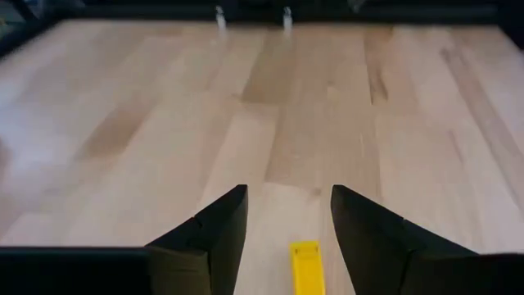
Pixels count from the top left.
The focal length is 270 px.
The gripper tips — how far from the stapler? About 6.9 cm.
